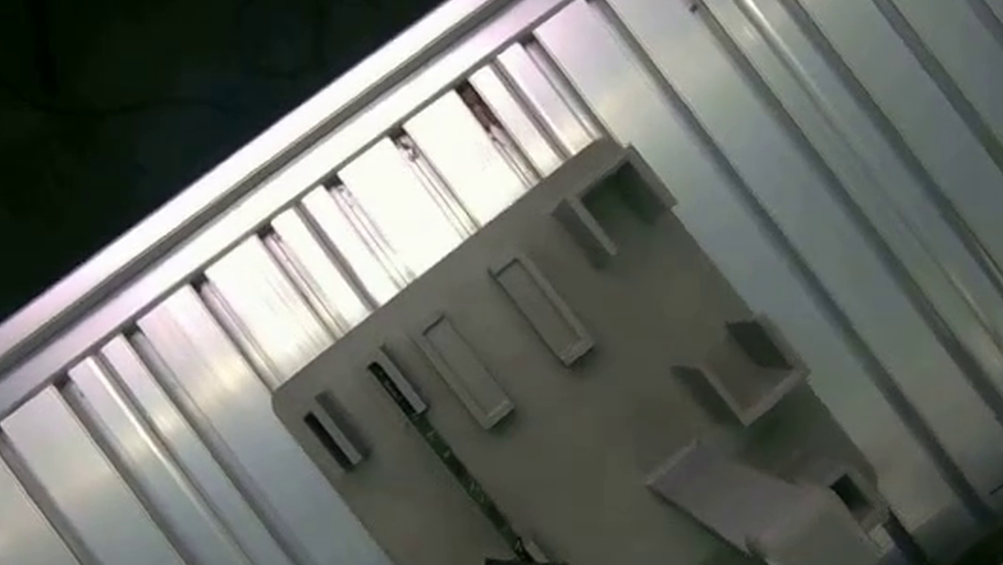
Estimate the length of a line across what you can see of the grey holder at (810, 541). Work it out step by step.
True size: about 2.7 cm
Opposite edges: (739, 551), (792, 482)
Apparent size = sqrt((792 - 739)^2 + (551 - 482)^2) = 87 px
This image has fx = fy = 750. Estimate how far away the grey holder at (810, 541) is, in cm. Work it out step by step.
Depth = focal length * true size / apparent size = 750 * 2.7 / 87 = 23.3 cm
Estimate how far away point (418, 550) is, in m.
0.347
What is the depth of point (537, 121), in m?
0.368
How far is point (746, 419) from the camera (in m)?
0.317
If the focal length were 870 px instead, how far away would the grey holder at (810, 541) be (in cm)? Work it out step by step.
Depth = focal length * true size / apparent size = 870 * 2.7 / 87 = 27.0 cm
